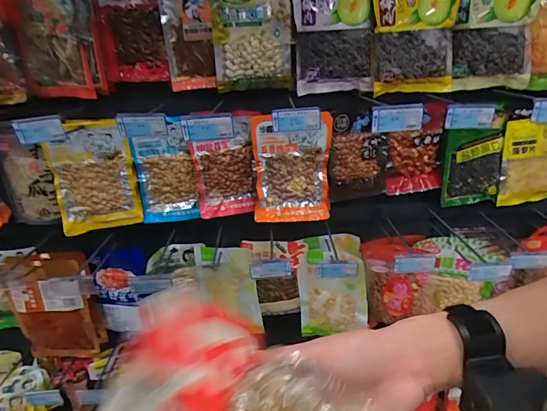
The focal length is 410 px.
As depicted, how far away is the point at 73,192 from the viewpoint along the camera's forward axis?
3.102ft

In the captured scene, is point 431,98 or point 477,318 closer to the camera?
point 477,318

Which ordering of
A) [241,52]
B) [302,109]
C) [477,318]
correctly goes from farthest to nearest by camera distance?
[241,52] > [302,109] > [477,318]

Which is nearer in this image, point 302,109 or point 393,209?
point 302,109

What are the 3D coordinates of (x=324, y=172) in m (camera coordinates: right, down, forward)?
(0.119, -0.078, 0.968)

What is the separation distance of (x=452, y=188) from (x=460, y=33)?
1.209ft

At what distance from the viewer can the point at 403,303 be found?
979mm

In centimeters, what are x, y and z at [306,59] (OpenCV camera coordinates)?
(7.3, -32.3, 91.2)

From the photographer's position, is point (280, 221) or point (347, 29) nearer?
point (347, 29)

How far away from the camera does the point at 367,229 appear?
3.843ft

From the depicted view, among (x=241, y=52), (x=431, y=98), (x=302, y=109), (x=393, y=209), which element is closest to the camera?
(x=302, y=109)

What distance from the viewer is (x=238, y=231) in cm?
105.4

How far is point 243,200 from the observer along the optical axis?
1.029 meters

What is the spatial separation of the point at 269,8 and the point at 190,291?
0.694 m

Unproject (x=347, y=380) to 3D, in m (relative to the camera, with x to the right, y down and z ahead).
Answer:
(0.058, 0.137, 0.321)

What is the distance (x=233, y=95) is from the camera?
921 millimetres

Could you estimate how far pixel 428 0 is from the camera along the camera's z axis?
2.777ft

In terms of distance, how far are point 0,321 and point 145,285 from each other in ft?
1.962

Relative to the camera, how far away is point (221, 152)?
3.203ft

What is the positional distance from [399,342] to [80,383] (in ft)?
3.652

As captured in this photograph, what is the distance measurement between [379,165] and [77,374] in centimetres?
99.4

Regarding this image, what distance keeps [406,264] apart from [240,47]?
0.571 meters

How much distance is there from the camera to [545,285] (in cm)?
36.3
